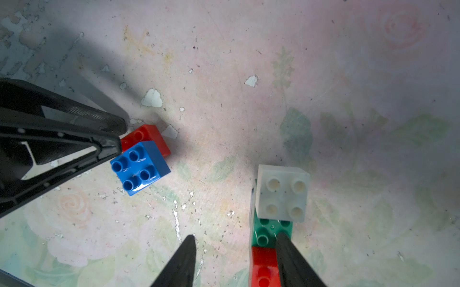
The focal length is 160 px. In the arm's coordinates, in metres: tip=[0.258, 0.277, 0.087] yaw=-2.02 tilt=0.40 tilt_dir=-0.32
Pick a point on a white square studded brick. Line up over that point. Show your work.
White square studded brick: pixel (281, 190)
Spot straight below the gripper: (236, 194)
Gap right in the image ≈ 0.031 m
Gap up in the image ≈ 0.024 m
Image right, in the arm's axes = (cos(yaw), sin(yaw)) = (cos(-2.02), sin(-2.02)) = (-0.434, -0.901)
Image up, in the arm's axes = (-sin(yaw), cos(yaw)) = (0.901, -0.434)
Move = gap right × image right + gap up × image up = 0.031 × (-0.434, -0.901) + 0.024 × (0.901, -0.434) = (0.008, -0.038) m
New position = tip + move = (0.258, 0.277) + (0.008, -0.038) = (0.266, 0.239) m
Length of the move = √(0.008² + (-0.038)²) = 0.039 m
Already lined up (within 0.02 m)? 0.039 ≥ 0.02, so no
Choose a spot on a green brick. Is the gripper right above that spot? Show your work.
Green brick: pixel (267, 228)
Spot straight below the gripper: (236, 194)
Gap right in the image ≈ 0.026 m
Gap up in the image ≈ -0.012 m
Image right, in the arm's axes = (cos(yaw), sin(yaw)) = (cos(-2.02), sin(-2.02)) = (-0.434, -0.901)
Image up, in the arm's axes = (-sin(yaw), cos(yaw)) = (0.901, -0.434)
Move = gap right × image right + gap up × image up = 0.026 × (-0.434, -0.901) + (-0.012) × (0.901, -0.434) = (-0.022, -0.018) m
New position = tip + move = (0.258, 0.277) + (-0.022, -0.018) = (0.236, 0.259) m
Length of the move = √((-0.022)² + (-0.018)²) = 0.028 m
Lined up (within 0.02 m)? 0.028 ≥ 0.02, so no
